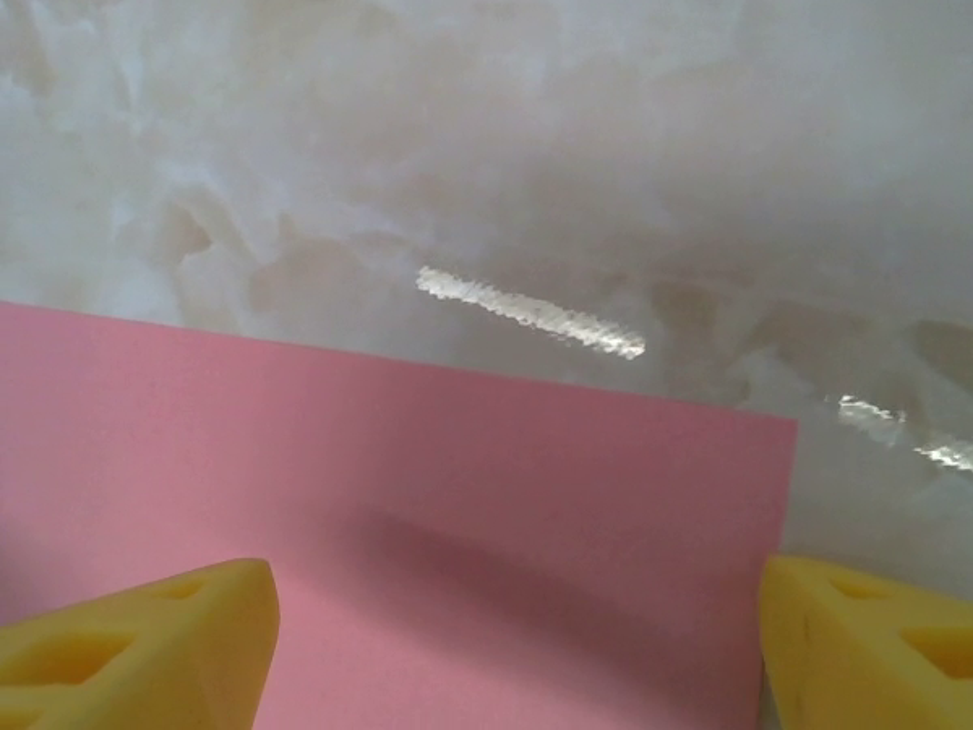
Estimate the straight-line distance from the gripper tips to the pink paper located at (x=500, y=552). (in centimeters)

About 1.4 cm

